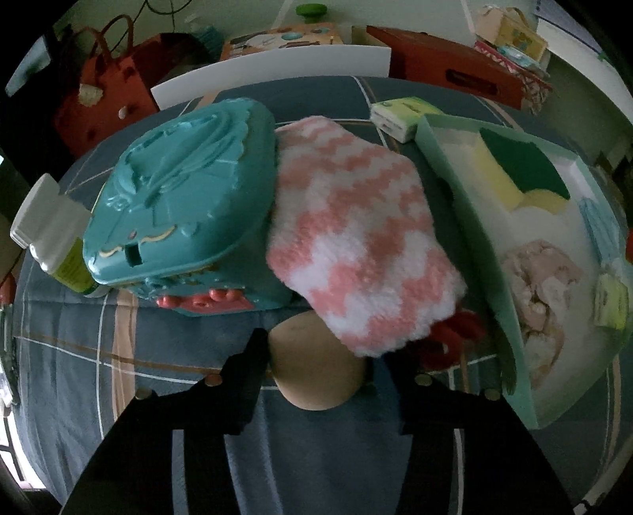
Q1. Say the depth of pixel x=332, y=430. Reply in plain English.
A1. Along the camera's viewing axis, pixel x=332, y=430 is 10.0 cm out.

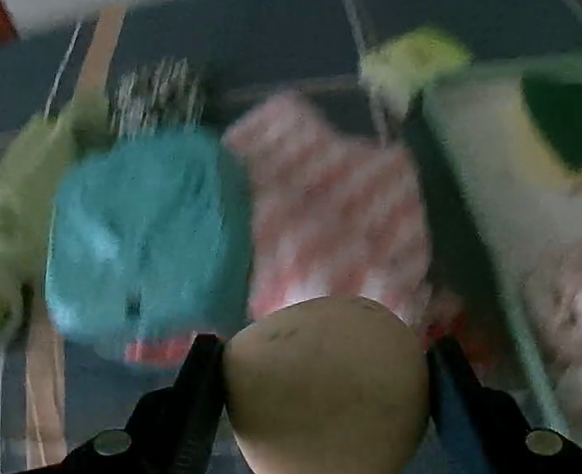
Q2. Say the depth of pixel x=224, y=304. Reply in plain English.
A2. Along the camera's viewing axis, pixel x=224, y=304 is 17.0 cm out.

